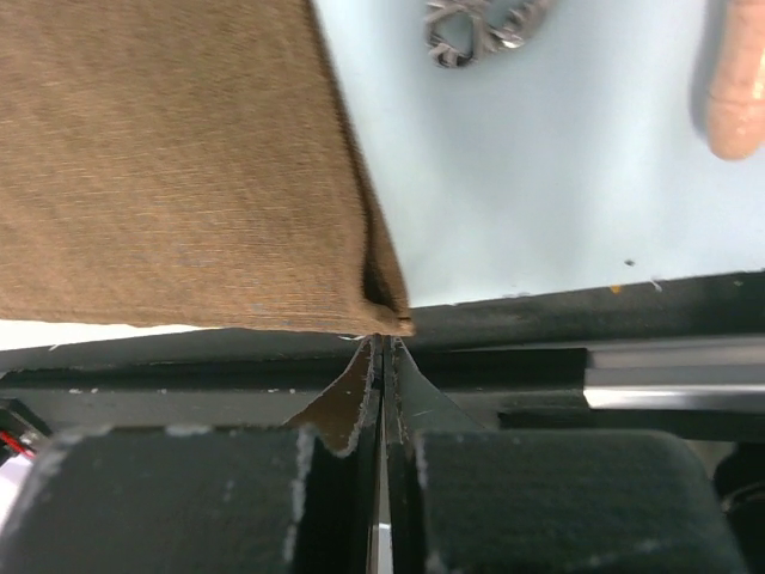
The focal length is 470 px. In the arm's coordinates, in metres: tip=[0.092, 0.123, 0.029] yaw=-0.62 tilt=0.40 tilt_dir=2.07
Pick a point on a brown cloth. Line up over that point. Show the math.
Brown cloth: pixel (184, 182)
Going straight down, the gripper lands at: (399, 296)
Offset right in the image ≈ -0.082 m
Offset up in the image ≈ 0.027 m
Image right, in the arm's axes = (cos(yaw), sin(yaw)) = (cos(-0.62), sin(-0.62)) = (0.814, -0.581)
Image up, in the arm's axes = (-sin(yaw), cos(yaw)) = (0.581, 0.814)
Move = offset right * image right + offset up * image up = -0.082 * (0.814, -0.581) + 0.027 * (0.581, 0.814) = (-0.051, 0.070) m
New position = tip + move = (0.092, 0.123) + (-0.051, 0.070) = (0.041, 0.193) m
Distance to move = sqrt((-0.051)^2 + 0.070^2) = 0.087 m
Lined up before the move (within 0.02 m)? 0.087 >= 0.02, so no
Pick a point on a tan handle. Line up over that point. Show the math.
Tan handle: pixel (736, 92)
Going straight down, the gripper lands at: (399, 296)
Offset right in the image ≈ 0.068 m
Offset up in the image ≈ 0.079 m
Image right, in the arm's axes = (cos(yaw), sin(yaw)) = (cos(-0.62), sin(-0.62)) = (0.814, -0.581)
Image up, in the arm's axes = (-sin(yaw), cos(yaw)) = (0.581, 0.814)
Move = offset right * image right + offset up * image up = 0.068 * (0.814, -0.581) + 0.079 * (0.581, 0.814) = (0.101, 0.025) m
New position = tip + move = (0.092, 0.123) + (0.101, 0.025) = (0.193, 0.148) m
Distance to move = sqrt(0.101^2 + 0.025^2) = 0.104 m
Lined up before the move (within 0.02 m)? 0.104 >= 0.02, so no
